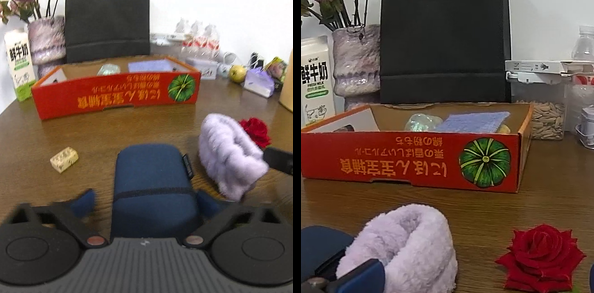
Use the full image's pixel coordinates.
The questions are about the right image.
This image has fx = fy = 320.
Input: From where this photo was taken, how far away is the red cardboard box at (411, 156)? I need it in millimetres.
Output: 368
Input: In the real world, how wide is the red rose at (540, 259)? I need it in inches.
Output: 2.0
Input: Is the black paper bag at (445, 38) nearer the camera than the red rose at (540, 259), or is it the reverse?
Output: red rose
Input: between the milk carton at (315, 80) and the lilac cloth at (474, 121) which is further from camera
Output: milk carton
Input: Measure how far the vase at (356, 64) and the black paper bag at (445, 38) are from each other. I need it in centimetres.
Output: 19.4
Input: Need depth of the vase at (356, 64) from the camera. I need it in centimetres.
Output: 56.5
